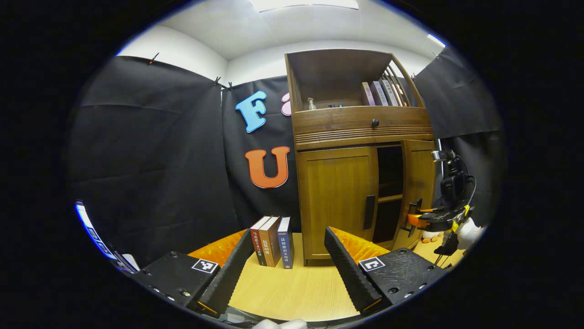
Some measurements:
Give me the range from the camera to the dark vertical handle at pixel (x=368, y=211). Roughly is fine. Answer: 16 inches
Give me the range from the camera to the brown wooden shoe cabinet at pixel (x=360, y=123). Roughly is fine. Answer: 17 inches
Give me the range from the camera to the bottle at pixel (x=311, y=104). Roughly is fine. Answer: 30 inches
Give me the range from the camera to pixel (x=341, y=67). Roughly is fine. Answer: 23 inches
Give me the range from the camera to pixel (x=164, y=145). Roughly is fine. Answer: 21 inches
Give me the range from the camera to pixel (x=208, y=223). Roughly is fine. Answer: 29 inches
